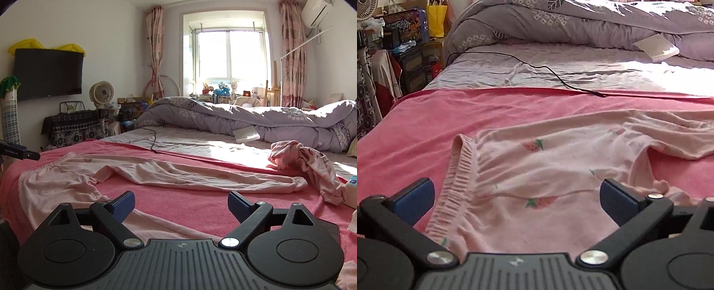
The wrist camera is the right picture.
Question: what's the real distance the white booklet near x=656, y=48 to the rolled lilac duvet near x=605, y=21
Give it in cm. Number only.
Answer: 23.6

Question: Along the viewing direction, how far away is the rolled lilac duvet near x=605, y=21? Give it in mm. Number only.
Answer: 954

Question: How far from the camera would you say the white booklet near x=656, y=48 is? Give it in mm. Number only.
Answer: 872

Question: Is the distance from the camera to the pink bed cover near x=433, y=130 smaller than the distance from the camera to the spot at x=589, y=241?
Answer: nope

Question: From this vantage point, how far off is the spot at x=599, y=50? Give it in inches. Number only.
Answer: 37.5

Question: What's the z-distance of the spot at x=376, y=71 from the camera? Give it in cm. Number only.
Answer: 138.6

